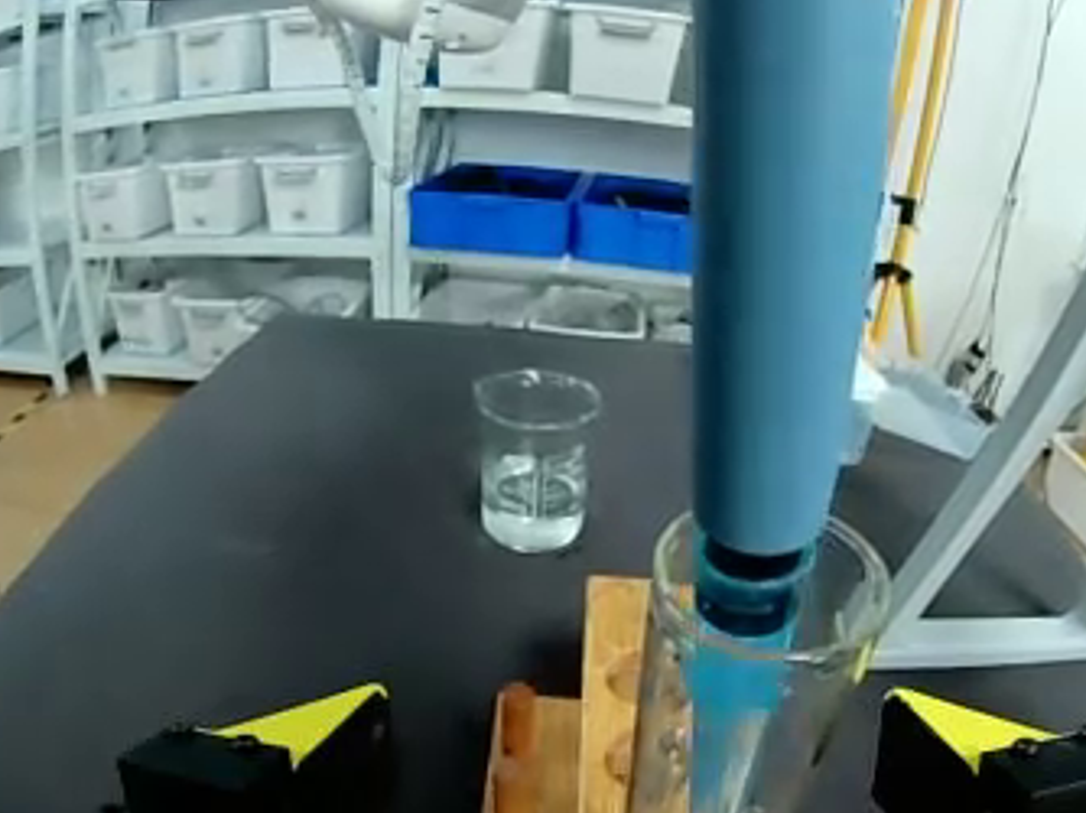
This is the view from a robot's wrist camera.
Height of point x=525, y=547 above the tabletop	0 millimeters
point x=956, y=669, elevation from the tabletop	0 millimeters
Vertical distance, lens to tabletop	243 millimeters
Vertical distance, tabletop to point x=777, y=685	194 millimeters
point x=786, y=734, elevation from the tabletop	188 millimeters
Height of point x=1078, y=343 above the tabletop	182 millimeters
